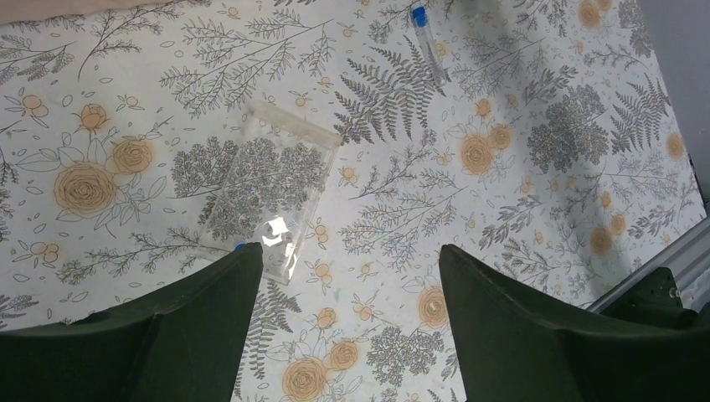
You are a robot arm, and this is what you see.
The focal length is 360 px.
> How much farther forward along the approach axis is the floral table cover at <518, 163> than the fingertips?
1. 22.8 cm 2. 12.0 cm 3. 6.3 cm 4. 3.3 cm
1.
> Quick one: is the blue cap at <420, 20> leftward of the tool tip?
1. No 2. Yes
1.
> is the floral table cover left of the jaws
1. Yes 2. No
2.
> How far forward along the tool axis does the blue cap at <420, 20> sit relative to the gripper's fingertips?
1. 31.5 cm 2. 151.0 cm 3. 53.1 cm 4. 89.5 cm
1.
